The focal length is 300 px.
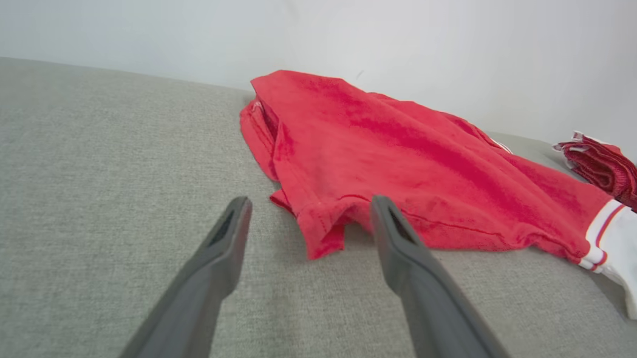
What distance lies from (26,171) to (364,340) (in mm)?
216

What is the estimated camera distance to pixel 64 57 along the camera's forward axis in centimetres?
41.8

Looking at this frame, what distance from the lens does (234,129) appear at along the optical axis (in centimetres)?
26.0

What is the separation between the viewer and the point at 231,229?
8.5 centimetres

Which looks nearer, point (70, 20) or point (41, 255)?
point (41, 255)

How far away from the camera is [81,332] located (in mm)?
119

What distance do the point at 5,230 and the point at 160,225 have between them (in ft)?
0.24

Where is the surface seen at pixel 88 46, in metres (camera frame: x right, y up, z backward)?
(-0.351, 0.202, -0.417)

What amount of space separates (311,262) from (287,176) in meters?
0.06

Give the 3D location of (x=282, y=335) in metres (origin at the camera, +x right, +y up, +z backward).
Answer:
(-0.017, -0.074, -0.144)

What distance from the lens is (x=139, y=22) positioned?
41.6cm

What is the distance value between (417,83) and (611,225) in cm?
42.7

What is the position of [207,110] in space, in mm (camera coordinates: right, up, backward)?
(-106, 65, -277)

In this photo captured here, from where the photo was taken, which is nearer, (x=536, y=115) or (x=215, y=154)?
(x=215, y=154)

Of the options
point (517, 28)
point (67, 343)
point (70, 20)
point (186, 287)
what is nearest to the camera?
point (186, 287)

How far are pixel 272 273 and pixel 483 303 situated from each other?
13.7 centimetres

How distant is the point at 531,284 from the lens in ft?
0.74

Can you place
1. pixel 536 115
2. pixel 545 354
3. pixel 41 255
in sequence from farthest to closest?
pixel 536 115 > pixel 545 354 > pixel 41 255

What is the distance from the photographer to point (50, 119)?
0.21 metres

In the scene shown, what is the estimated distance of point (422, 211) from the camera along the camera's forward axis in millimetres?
210

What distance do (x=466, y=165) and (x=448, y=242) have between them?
9.6 cm

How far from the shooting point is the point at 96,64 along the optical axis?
0.44 metres
